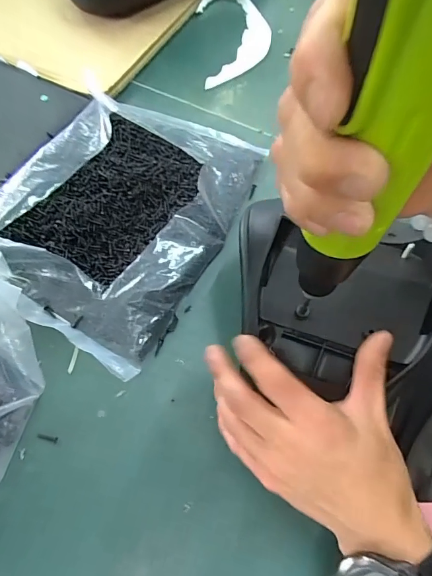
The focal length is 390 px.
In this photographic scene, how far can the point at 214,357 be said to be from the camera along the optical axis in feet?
0.899

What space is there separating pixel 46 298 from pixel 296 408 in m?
0.240

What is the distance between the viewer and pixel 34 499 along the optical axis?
0.283m

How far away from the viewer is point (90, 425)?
31.5 centimetres

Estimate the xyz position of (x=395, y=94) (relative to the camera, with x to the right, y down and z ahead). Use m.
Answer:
(0.052, -0.055, 0.125)

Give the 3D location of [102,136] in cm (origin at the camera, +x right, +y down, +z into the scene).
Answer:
(-12.2, -15.8, 43.1)

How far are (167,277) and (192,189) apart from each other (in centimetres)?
10.6

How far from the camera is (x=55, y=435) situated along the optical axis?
0.306 m

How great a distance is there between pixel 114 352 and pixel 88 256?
0.102m

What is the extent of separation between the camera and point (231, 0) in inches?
24.78

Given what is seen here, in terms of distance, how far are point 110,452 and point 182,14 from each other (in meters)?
0.592

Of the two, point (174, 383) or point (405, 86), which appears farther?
point (174, 383)

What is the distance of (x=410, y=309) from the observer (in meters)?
0.315

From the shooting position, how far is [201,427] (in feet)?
1.065

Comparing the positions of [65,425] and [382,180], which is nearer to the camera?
[382,180]

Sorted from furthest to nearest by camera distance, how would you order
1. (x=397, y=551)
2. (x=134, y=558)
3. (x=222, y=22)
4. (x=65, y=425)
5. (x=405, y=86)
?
(x=222, y=22)
(x=65, y=425)
(x=134, y=558)
(x=397, y=551)
(x=405, y=86)

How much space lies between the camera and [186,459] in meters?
0.316

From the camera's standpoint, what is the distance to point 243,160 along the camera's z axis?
0.457m

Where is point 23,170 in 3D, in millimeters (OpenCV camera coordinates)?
(-192, -114, 393)

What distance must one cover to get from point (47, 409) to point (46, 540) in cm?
10.1

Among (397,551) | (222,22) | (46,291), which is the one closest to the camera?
(397,551)

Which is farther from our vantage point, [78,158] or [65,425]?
[78,158]

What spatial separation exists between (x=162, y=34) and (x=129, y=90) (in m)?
0.088
